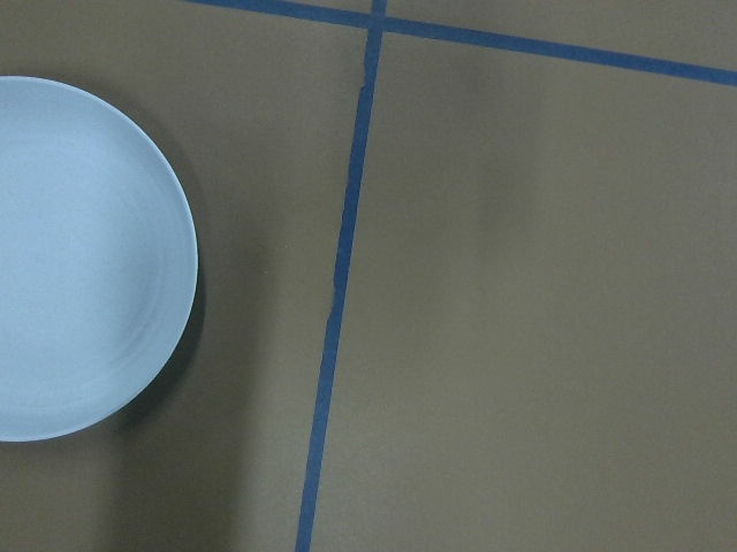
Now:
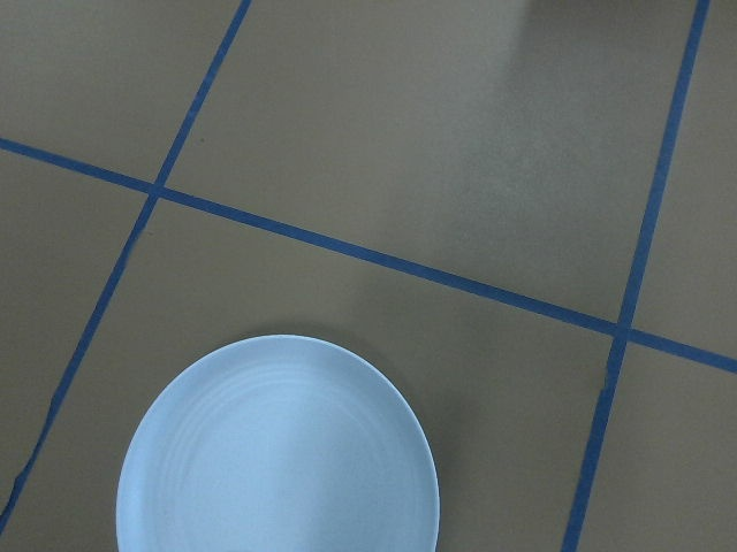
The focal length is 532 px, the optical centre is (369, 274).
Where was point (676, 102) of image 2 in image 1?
out of view
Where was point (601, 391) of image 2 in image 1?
[361, 90]
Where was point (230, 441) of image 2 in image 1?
out of view
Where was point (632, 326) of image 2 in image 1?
[386, 14]
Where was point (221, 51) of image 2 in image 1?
out of view
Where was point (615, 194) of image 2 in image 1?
out of view
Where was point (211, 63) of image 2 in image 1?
out of view
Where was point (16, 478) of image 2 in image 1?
out of view
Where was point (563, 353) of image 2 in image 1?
[317, 56]
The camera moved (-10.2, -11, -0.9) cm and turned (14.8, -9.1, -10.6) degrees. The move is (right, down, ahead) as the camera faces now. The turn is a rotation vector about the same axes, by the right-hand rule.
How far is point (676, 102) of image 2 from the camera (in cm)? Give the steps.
In image 1: out of view, so can't triangulate
Depth by eye ≈ 44.1 cm
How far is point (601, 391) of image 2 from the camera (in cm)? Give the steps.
In image 1: (361, 90)
Lens distortion: small
With the camera's turn undone = (361, 90) rotated by (-14.8, 9.1, 10.6) degrees = (465, 241)
Parallax in y = 241 − 391 = -150 px
Pixels from centre = 241 − 274 = -33 px
Depth = (focal length × move down − pixels from centre × move ahead) ÷ parallax = (532 × (-11) − (-33) × (-0.9)) ÷ (-150) = (-5852 − 29.7) ÷ (-150) = -5881.7 ÷ (-150) = 39.2 cm
